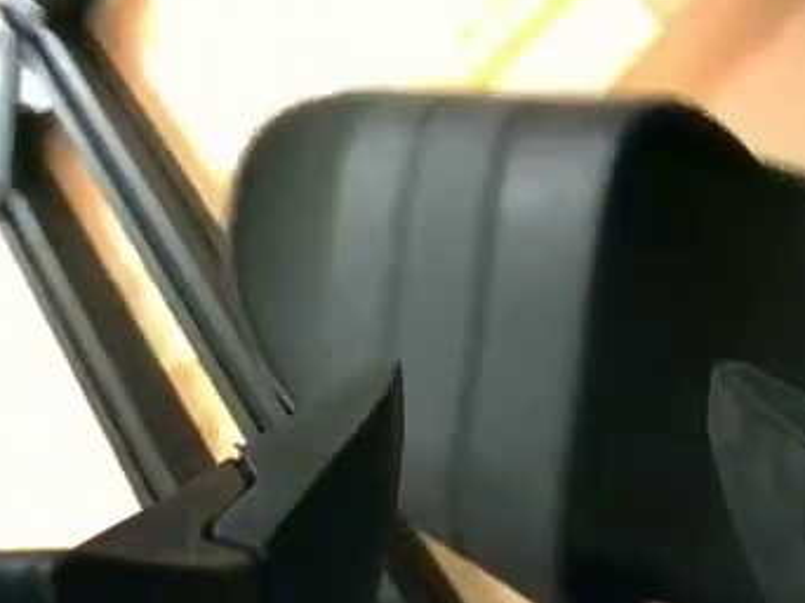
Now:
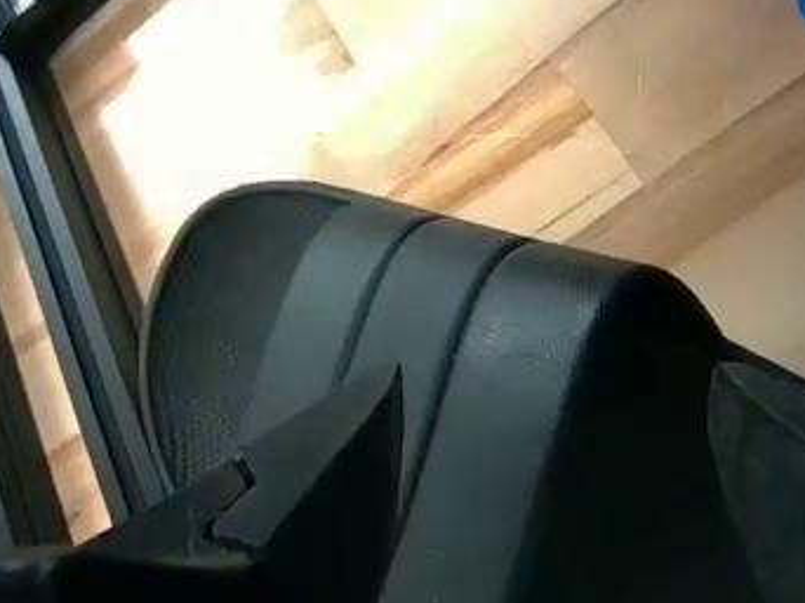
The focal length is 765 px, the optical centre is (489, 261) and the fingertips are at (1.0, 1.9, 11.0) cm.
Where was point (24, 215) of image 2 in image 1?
[105, 176]
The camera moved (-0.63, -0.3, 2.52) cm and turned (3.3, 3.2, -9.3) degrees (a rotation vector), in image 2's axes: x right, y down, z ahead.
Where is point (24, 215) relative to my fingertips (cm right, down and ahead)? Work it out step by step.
Match in image 1: (105, 176)
Lens distortion: too large to triangulate
Depth ≈ 25.7 cm
Right of the camera ≈ -15.8 cm
Down from the camera ≈ -1.6 cm
Offset = (right, down, depth) - fingertips = (-15.8, -1.6, 25.7) - (1.0, 1.9, 11.0) = (-16.8, -3.5, 14.7) cm
Between the fingers? no
